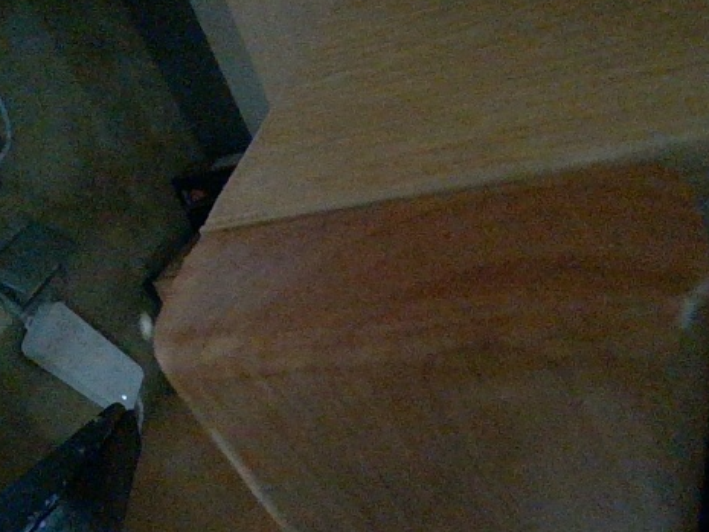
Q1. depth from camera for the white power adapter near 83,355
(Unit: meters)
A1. 0.835

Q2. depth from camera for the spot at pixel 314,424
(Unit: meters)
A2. 0.059

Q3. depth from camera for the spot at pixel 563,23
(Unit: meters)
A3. 0.083

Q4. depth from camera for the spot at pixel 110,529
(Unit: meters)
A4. 0.088

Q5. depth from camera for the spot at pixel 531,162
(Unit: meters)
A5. 0.062

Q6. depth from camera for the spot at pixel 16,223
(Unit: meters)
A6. 0.751

